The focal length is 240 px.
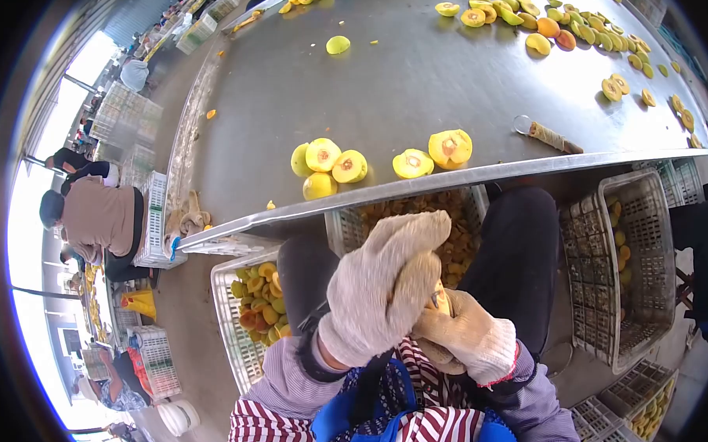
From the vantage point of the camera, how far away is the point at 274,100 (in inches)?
21.16

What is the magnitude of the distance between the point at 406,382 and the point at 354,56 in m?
0.644

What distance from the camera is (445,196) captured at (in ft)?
2.311

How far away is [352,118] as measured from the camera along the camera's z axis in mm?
443

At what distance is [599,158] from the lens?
0.743ft

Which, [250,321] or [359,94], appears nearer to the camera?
[359,94]

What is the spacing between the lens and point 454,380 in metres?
0.244

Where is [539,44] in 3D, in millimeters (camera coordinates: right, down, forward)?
(402, -409, 303)

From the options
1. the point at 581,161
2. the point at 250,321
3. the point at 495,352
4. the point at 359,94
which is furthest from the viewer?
the point at 250,321

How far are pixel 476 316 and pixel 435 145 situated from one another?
0.258 m

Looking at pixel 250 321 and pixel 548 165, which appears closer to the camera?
pixel 548 165

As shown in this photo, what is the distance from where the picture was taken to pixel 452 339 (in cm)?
17.5

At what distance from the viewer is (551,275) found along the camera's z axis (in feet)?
0.786

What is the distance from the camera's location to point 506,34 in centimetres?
35.7

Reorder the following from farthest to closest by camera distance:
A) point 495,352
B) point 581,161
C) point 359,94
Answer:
point 359,94 > point 581,161 > point 495,352

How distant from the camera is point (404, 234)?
17.5 centimetres

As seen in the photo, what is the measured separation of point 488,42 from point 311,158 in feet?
1.575

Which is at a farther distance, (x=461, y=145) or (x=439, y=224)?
(x=461, y=145)

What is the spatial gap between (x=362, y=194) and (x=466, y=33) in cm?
47.9

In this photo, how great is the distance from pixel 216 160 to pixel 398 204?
564mm

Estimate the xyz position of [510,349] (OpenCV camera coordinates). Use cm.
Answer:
(14.8, 12.5, 17.0)

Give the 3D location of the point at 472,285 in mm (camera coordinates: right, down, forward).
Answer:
(175, 96, 319)

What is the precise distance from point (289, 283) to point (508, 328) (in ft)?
1.247
